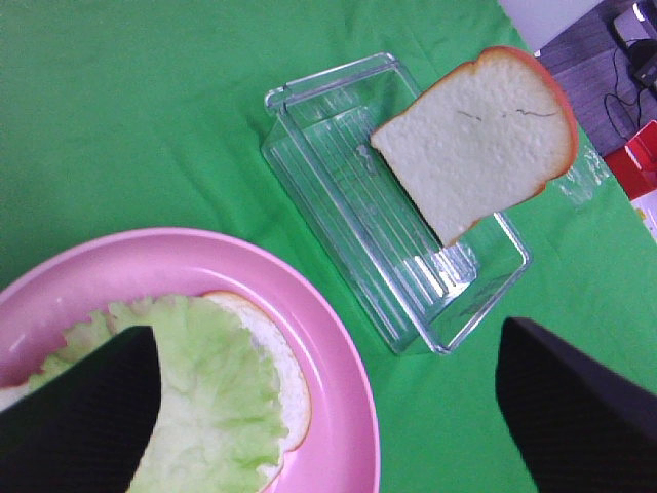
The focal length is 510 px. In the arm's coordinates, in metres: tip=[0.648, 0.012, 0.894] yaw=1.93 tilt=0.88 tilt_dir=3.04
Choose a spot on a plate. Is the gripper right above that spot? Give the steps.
Plate: at (126, 266)
Spot straight below the gripper: (170, 396)
Error right in the image ≈ -0.027 m
Error up in the image ≈ 0.062 m
Image right, in the arm's axes = (cos(yaw), sin(yaw)) = (cos(1.93), sin(1.93)) = (-0.352, 0.936)
Image up, in the arm's axes = (-sin(yaw), cos(yaw)) = (-0.936, -0.352)
Move = error right · image right + error up · image up = -0.027 · (-0.352, 0.936) + 0.062 · (-0.936, -0.352) = (-0.049, -0.047) m
Goal = tip + move = (0.648, 0.012) + (-0.049, -0.047) = (0.599, -0.035) m
Length of the move = √((-0.049)² + (-0.047)²) = 0.068 m
Lined up (within 0.02 m)? 0.068 ≥ 0.02, so no
